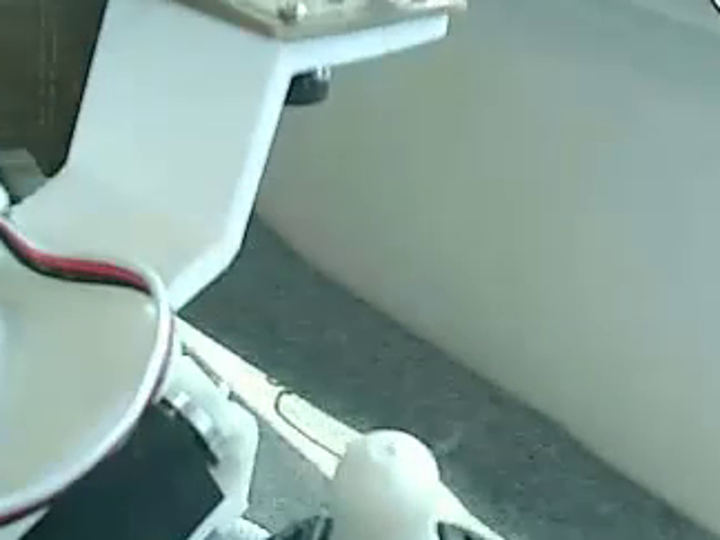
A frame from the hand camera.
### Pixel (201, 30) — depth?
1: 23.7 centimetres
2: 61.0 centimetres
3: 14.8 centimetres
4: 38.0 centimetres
3

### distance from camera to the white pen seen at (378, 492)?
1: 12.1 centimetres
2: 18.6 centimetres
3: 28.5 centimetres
1

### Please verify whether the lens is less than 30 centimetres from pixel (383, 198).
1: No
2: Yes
1

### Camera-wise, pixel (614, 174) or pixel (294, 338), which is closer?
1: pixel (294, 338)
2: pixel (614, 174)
2

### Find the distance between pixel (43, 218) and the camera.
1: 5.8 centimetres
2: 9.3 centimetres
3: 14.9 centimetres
3

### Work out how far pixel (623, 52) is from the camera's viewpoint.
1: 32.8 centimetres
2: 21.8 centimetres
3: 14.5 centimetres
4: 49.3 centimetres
4

